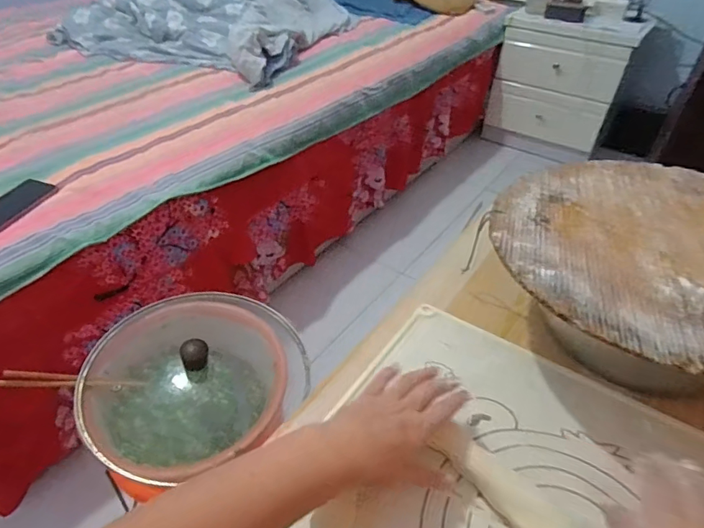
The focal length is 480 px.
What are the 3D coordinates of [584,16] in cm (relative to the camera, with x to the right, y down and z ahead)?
(81.9, -88.0, 177.9)

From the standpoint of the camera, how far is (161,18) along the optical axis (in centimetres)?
147.7

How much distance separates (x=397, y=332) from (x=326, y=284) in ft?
2.87

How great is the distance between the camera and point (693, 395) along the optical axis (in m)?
0.54

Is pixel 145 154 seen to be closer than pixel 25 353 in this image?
No

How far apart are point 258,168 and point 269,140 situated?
0.225ft

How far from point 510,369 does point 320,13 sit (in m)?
1.52

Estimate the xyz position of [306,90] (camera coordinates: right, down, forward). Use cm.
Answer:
(-12.4, -46.2, 126.7)

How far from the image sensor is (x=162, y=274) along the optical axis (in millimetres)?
971

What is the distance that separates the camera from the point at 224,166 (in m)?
1.00

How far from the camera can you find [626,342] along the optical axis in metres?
0.43

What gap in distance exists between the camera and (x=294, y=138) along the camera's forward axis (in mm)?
1147

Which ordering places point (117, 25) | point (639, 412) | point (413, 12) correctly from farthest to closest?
point (413, 12)
point (117, 25)
point (639, 412)

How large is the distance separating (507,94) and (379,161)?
83.3 cm

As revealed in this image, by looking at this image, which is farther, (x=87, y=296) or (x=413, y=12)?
(x=413, y=12)

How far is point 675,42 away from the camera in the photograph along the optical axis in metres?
1.92

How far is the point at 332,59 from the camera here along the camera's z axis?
143.8cm

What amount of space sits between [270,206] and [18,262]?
1.872 feet

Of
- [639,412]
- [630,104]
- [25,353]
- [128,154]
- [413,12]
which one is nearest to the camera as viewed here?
[639,412]

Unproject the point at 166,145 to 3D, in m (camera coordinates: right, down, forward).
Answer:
(-0.417, -0.266, 1.042)

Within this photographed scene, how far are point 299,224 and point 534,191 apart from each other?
793 mm

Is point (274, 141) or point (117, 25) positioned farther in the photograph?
point (117, 25)

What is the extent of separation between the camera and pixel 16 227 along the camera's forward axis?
31.32 inches
